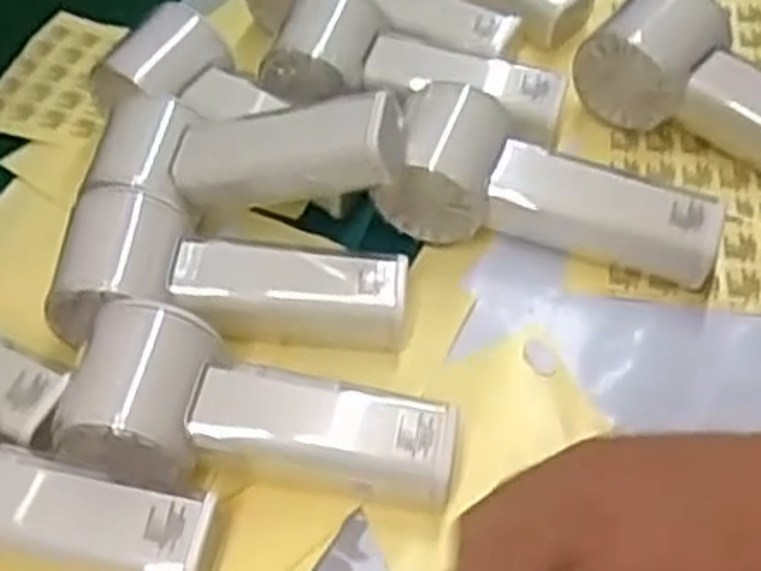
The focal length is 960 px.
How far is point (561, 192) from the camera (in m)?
0.41
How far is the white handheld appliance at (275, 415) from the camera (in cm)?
37.0
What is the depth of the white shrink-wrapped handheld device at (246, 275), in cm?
41.9
